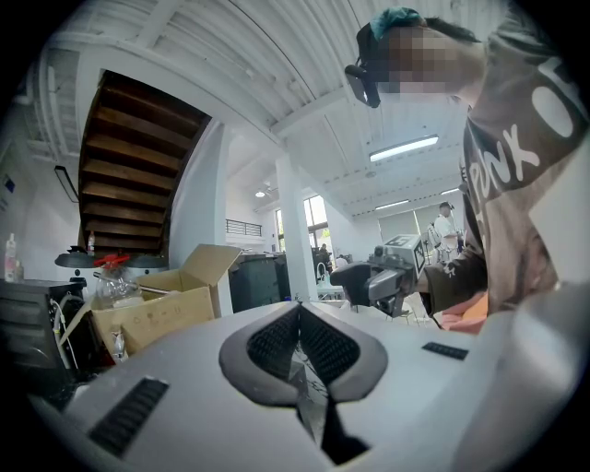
the point at <193, 233> distance to camera: 3.9ft.
the point at <354, 220> distance to camera: 17.1ft.
the point at <204, 159> distance to camera: 4.3ft.
the point at <217, 289> distance to camera: 2.8ft.
the point at <179, 211> distance to camera: 5.4ft.
the point at <206, 159> distance to camera: 4.2ft.
